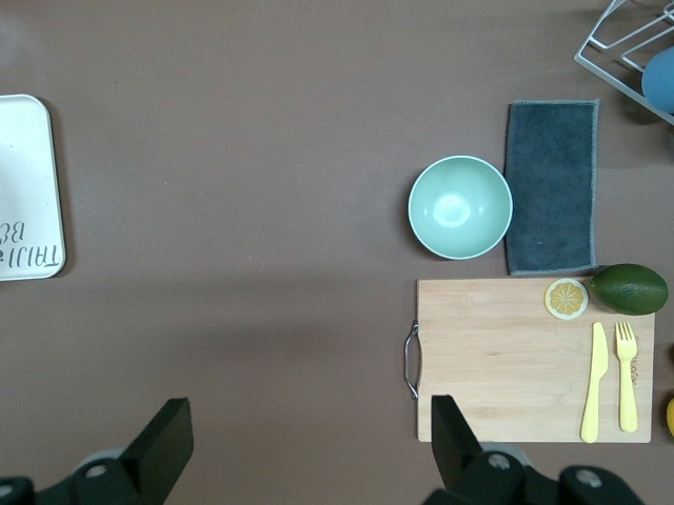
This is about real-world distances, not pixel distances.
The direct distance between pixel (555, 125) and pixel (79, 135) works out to 68cm.
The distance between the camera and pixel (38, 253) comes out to 60cm.
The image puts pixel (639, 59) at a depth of 55cm.
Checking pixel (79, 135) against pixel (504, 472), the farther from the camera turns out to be pixel (79, 135).
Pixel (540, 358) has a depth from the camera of 57cm.
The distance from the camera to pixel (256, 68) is 57cm.
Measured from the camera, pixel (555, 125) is 56cm away.
